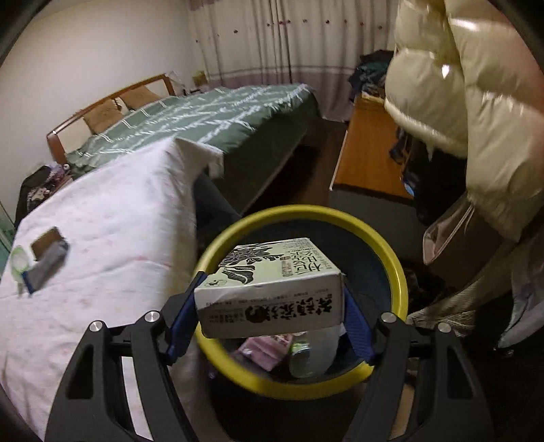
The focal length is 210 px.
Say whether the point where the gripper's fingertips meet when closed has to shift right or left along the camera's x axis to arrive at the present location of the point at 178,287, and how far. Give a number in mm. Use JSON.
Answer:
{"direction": "left", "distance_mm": 95}

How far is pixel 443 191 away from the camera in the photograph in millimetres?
234

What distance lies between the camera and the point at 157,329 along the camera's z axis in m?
0.067

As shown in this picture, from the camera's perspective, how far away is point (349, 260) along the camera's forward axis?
0.274 m

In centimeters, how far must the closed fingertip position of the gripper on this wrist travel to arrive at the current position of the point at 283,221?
16.0

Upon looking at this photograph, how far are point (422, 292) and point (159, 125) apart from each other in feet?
5.987

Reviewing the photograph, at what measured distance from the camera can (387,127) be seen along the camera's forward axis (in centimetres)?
83.3

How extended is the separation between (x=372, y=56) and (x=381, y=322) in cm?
248.6

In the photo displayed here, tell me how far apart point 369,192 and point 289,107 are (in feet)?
3.361

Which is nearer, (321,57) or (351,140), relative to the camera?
(351,140)

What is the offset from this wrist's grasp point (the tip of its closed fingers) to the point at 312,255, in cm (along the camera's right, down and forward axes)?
(2.5, -1.6, -0.3)

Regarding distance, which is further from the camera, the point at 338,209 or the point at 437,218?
the point at 338,209

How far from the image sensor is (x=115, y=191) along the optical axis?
28.9 centimetres

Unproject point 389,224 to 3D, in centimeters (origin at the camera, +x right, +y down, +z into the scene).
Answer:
(33.6, 0.6, 52.1)

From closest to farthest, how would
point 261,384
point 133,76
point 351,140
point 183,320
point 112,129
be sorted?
point 183,320 → point 261,384 → point 351,140 → point 112,129 → point 133,76

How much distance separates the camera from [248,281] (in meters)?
0.095

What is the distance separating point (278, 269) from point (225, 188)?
0.761 m

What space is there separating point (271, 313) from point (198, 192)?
41.4 cm

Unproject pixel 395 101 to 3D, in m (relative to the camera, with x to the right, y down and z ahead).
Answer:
(0.196, -0.189, 0.241)

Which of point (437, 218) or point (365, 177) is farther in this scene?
point (365, 177)

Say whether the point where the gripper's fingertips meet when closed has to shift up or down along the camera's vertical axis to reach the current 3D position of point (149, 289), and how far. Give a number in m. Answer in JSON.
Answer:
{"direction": "down", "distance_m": 0.024}

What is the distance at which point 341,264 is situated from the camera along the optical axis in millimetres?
287

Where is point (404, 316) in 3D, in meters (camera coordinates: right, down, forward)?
(0.129, 0.090, 0.155)

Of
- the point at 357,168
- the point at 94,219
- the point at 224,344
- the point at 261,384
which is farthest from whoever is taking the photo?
the point at 357,168

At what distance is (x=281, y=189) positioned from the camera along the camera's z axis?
1526mm

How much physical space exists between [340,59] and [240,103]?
166.6 cm

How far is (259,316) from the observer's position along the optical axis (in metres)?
0.090
